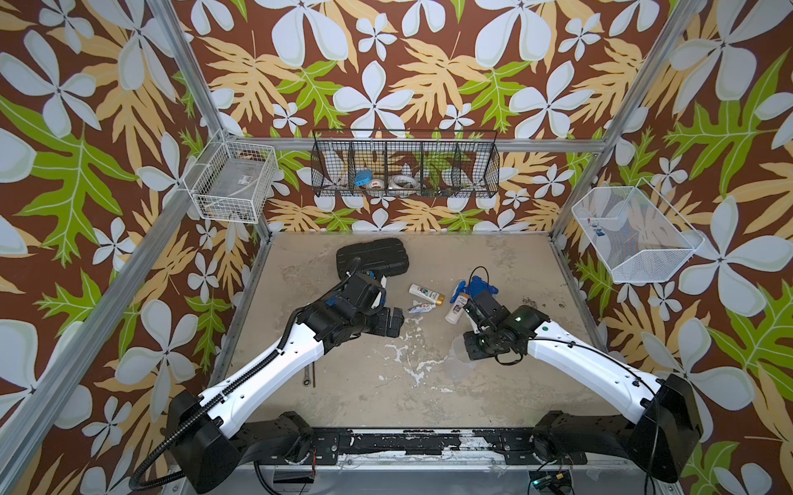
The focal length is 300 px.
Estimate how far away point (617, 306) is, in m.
0.918
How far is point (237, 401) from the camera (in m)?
0.417
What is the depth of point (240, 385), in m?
0.431
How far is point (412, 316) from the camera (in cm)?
99.5
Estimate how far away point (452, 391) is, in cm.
85.0
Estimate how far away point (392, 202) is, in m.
1.157
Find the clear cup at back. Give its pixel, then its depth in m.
(445, 255), 1.149 m
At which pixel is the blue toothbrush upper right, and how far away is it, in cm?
(461, 288), 105.6 cm
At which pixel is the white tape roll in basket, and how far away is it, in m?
(401, 180), 1.003 m
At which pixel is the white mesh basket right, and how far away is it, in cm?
(641, 239), 82.4 cm
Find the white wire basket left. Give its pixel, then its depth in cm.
(233, 181), 87.1 cm
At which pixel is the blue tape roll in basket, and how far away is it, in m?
(363, 177), 0.978 m
